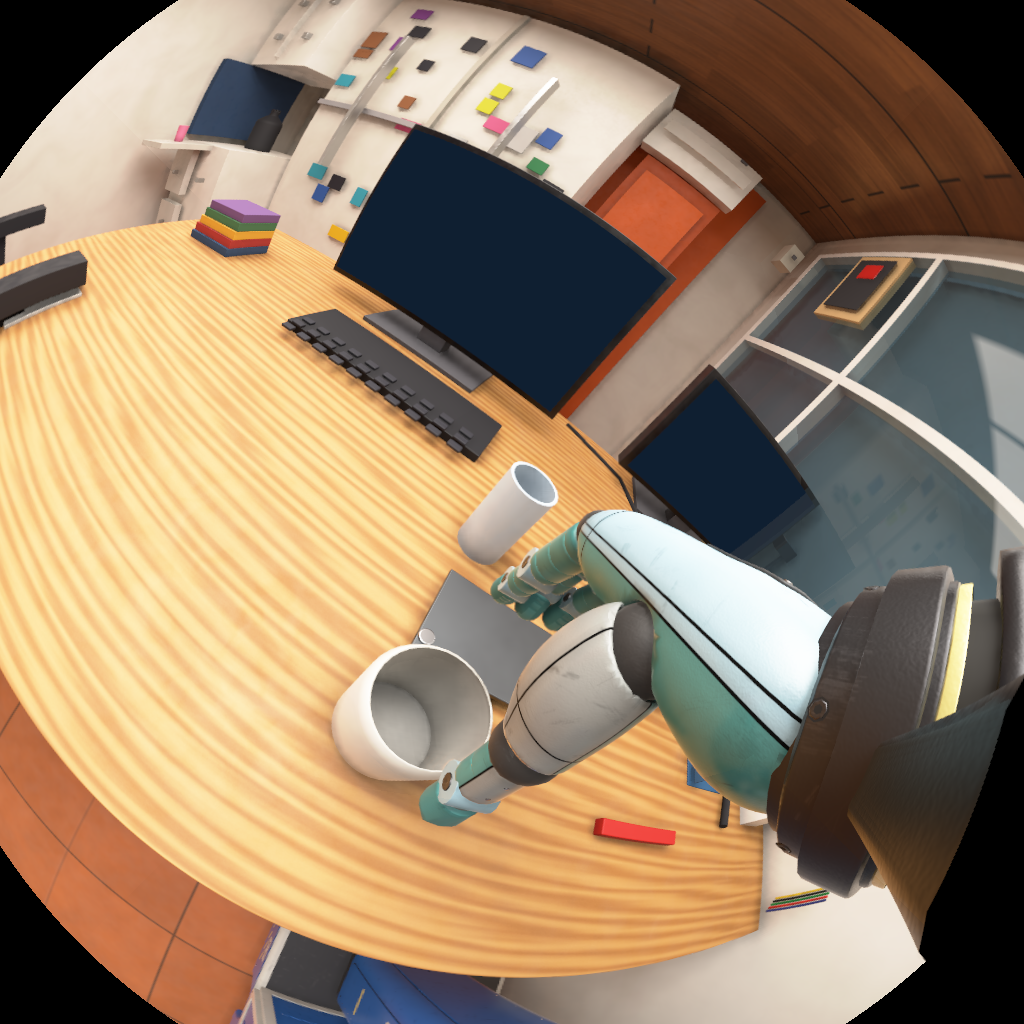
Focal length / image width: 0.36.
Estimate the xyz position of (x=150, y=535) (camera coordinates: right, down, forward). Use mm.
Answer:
(-348, 23, 232)

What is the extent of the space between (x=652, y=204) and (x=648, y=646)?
2523 mm

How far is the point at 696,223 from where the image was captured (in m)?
1.554

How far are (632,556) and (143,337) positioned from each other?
0.708 meters

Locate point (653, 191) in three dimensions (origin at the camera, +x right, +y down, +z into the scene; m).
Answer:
(0.849, -1.923, 1.500)

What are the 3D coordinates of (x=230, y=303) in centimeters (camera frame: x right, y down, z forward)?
(-54.7, -40.5, 48.6)

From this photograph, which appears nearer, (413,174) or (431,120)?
(413,174)

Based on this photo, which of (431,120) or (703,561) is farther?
(431,120)

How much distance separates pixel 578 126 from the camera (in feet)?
3.801

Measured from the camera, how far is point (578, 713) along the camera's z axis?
0.081 meters

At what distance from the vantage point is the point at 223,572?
0.270 meters

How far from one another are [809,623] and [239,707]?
0.350m

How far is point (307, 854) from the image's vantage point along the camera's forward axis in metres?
0.164

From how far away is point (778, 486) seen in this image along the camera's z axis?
79.7 centimetres

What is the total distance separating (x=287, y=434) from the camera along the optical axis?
1.361ft

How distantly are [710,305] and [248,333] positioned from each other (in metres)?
2.690

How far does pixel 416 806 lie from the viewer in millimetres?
244

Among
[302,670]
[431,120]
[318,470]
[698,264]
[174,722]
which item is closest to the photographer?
[174,722]

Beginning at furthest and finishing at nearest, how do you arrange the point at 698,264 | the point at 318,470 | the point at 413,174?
1. the point at 698,264
2. the point at 413,174
3. the point at 318,470

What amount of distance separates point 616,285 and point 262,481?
691mm

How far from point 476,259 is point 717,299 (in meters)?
2.262

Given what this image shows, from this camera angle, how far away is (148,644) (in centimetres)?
18.5

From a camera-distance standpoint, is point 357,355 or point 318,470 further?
point 357,355
